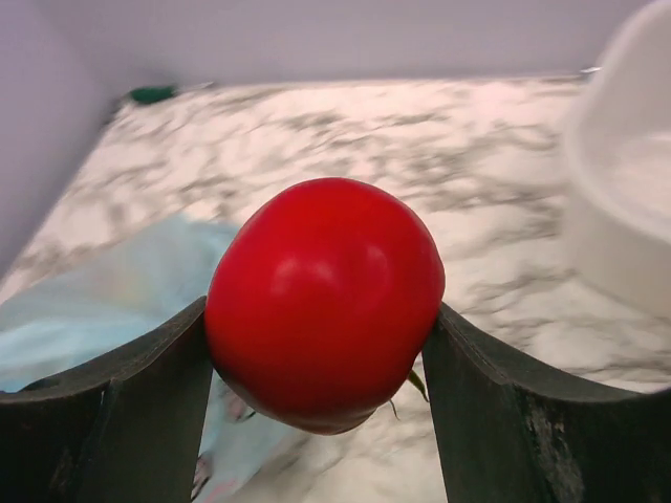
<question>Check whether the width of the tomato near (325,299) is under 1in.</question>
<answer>No</answer>
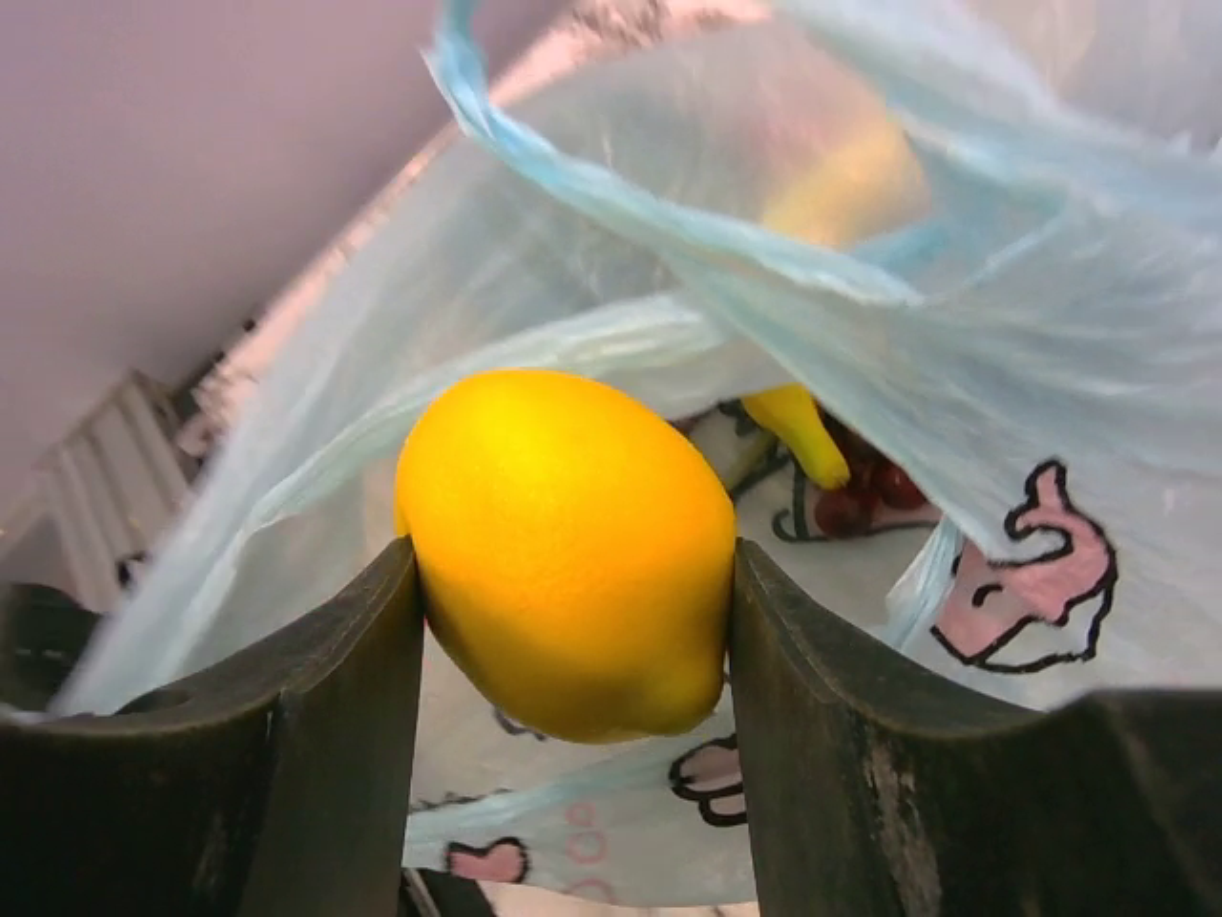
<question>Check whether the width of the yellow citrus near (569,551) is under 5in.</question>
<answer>Yes</answer>
